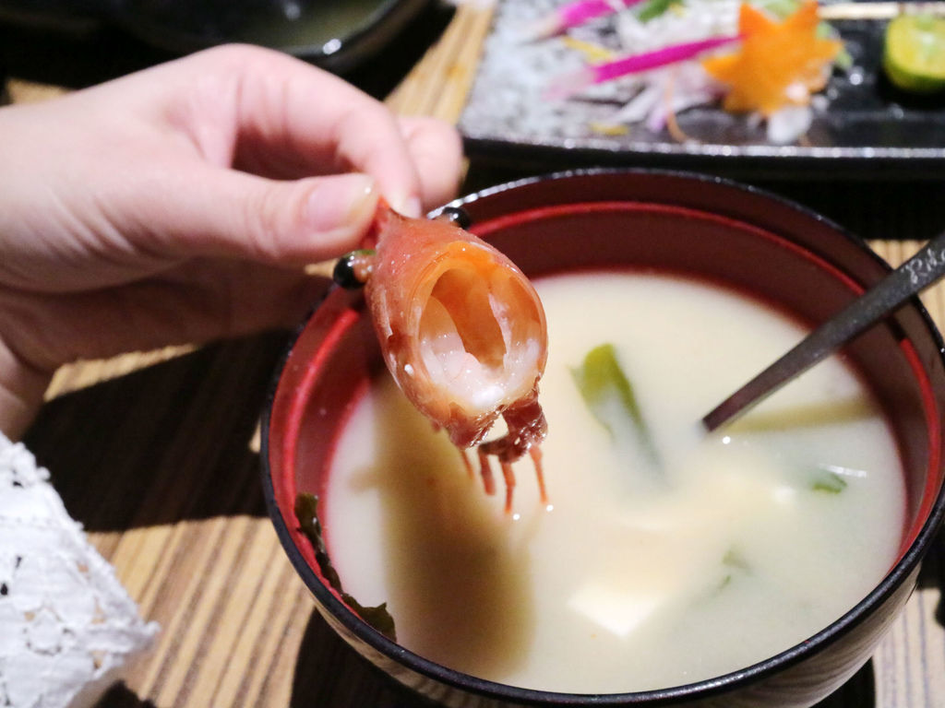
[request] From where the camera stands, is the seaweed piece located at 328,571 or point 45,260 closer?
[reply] seaweed piece located at 328,571
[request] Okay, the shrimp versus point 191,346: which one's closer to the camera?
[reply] shrimp
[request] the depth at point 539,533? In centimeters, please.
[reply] 24.6
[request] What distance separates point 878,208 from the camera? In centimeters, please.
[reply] 33.6
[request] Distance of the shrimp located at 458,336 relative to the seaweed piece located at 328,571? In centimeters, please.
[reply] 5.4
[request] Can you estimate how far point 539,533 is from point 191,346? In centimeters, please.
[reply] 12.1
